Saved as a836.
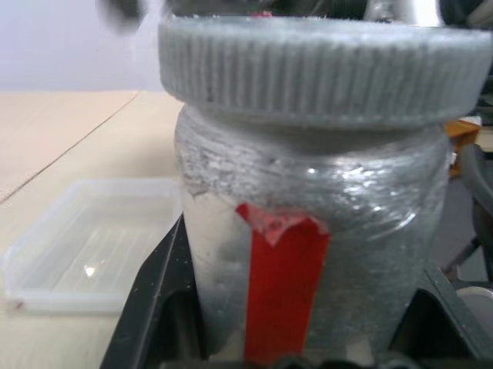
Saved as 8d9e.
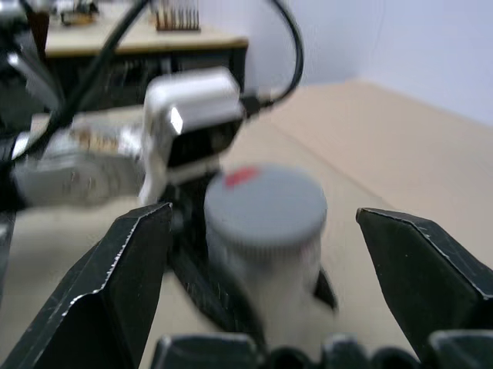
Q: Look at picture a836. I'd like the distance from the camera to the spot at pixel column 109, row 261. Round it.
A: Approx. 23 centimeters
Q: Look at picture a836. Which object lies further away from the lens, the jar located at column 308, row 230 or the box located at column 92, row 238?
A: The box
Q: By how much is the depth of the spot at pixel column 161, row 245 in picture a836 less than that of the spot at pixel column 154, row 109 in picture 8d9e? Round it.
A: 8 centimeters
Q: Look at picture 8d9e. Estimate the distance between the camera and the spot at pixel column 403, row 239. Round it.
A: Approx. 8 centimeters
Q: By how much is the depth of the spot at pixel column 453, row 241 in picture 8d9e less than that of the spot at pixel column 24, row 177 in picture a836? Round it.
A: 28 centimeters
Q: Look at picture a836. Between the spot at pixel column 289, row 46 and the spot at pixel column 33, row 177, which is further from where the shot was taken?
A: The spot at pixel column 33, row 177
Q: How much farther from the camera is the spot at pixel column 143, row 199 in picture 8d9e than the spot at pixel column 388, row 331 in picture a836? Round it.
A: 14 centimeters
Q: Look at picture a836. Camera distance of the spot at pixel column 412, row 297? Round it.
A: Approx. 6 centimeters
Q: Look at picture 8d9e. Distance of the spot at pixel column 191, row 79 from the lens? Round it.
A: Approx. 16 centimeters
